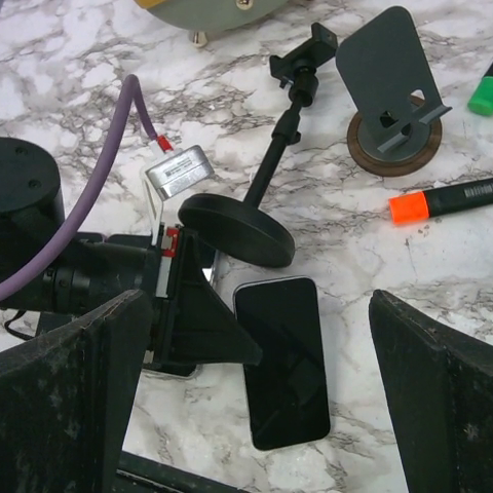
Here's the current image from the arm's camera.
(1) How long do you think the phone at (275, 310) is?
Solution: Approximately 0.146m.
(2) Say the depth of the brown disc.
Solution: The depth is 0.401m.
(3) Along the viewing direction, how far away is the phone at (275, 310)?
Solution: It's roughly 0.374m from the lens.
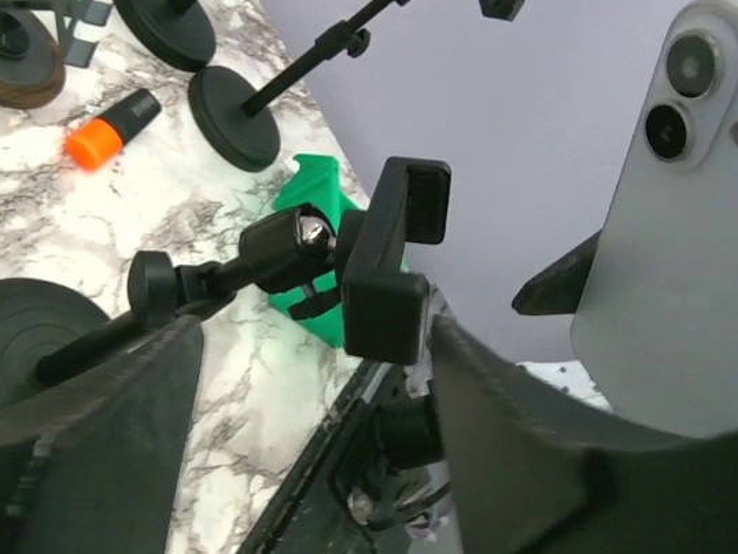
(4) Say the depth of the small stand at (161, 10).
Solution: The depth is 0.485m.
(5) Along the viewing direction, how far away is the orange-capped marker?
Solution: It's roughly 0.371m from the lens.
